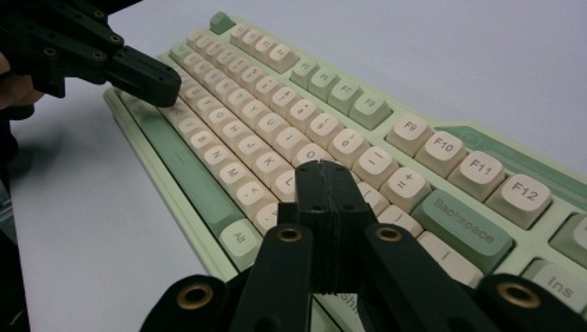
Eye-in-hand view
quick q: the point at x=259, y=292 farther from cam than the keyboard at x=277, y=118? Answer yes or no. No
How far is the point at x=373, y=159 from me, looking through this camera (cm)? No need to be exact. 15 centimeters
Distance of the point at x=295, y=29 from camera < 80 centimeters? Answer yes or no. Yes
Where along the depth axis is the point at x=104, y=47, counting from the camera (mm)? 183 millimeters
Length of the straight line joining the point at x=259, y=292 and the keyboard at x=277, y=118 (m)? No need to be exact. 0.14 meters
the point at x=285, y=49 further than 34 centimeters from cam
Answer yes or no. No
